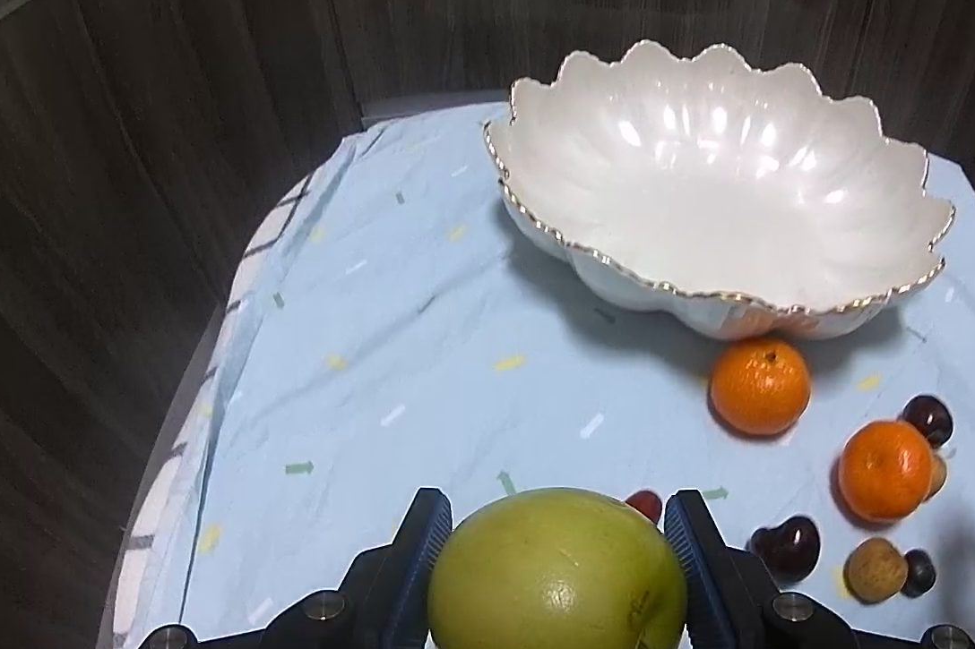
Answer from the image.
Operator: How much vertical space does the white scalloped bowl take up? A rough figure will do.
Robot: I'd say 6 centimeters.
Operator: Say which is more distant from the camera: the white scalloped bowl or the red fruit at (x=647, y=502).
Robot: The white scalloped bowl is further.
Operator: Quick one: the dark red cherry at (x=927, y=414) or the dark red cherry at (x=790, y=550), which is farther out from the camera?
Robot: The dark red cherry at (x=927, y=414) is more distant.
